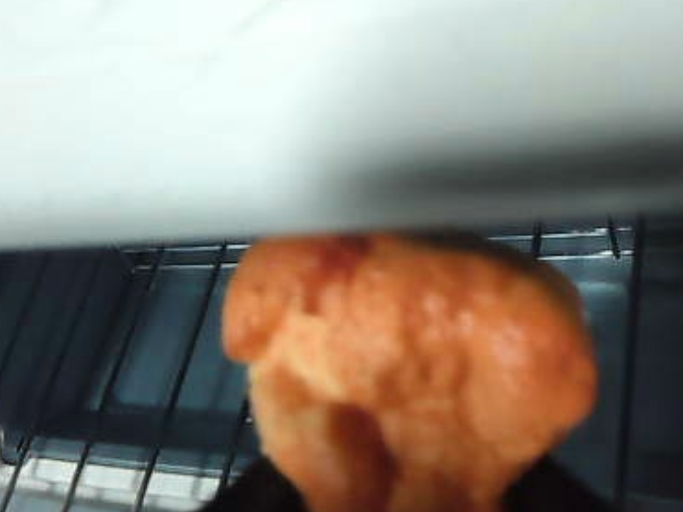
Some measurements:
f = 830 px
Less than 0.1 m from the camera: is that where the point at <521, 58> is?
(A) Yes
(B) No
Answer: (A) Yes
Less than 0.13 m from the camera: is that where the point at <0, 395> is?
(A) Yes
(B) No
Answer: (B) No
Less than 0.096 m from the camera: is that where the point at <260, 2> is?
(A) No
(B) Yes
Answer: (B) Yes
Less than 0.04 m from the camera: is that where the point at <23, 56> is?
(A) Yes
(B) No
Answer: (B) No
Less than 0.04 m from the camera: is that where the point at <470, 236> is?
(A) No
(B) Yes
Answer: (A) No
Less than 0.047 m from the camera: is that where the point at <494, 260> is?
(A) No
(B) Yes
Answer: (A) No
